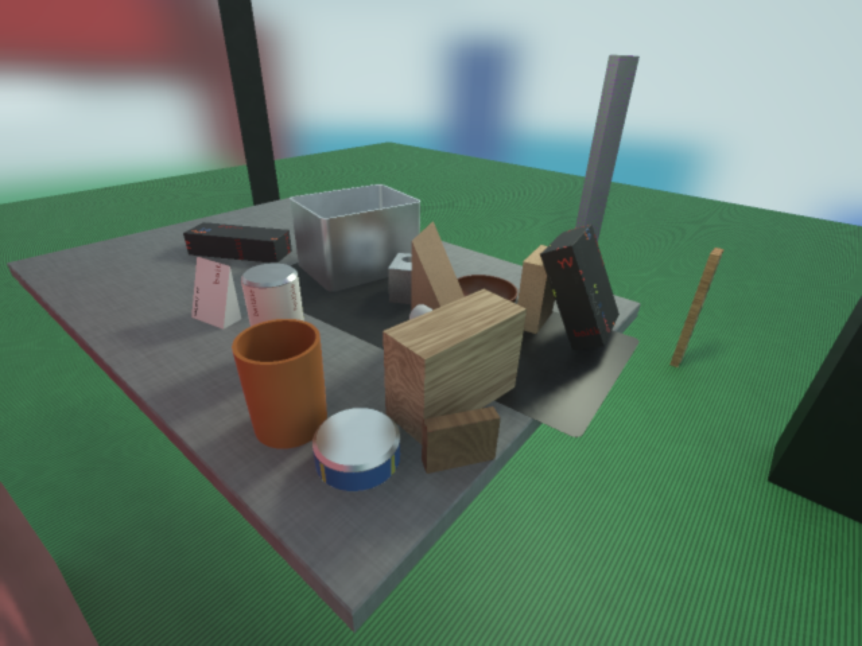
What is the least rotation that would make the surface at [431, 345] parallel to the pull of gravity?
90°
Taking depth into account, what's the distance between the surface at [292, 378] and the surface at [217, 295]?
31.3 centimeters
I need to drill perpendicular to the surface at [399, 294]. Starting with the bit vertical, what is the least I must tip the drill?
90°
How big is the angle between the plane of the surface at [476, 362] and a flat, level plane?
90°
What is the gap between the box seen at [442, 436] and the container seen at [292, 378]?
11.4 centimeters
